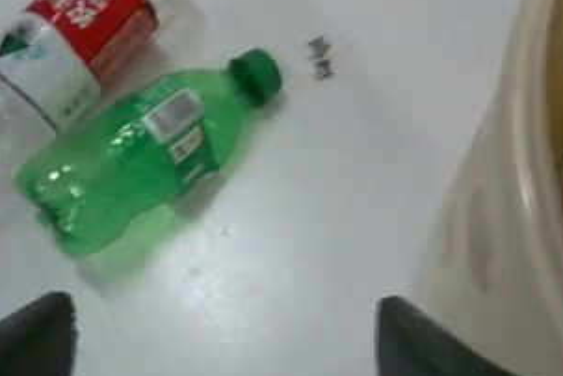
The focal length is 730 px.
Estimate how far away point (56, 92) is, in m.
0.392
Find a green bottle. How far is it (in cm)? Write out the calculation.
Location: (173, 131)
Edges: (43, 218), (273, 64)
Span in pixels = sqrt((273 - 43)^2 + (218 - 64)^2) = 277 px
Actual span ≈ 15.6 cm
Depth = focal length * actual span / span in pixels = 730 * 15.6 / 277 = 41.1 cm
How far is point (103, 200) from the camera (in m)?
0.369
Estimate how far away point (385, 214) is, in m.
0.416
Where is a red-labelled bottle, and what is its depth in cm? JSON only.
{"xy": [67, 47], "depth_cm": 39.2}
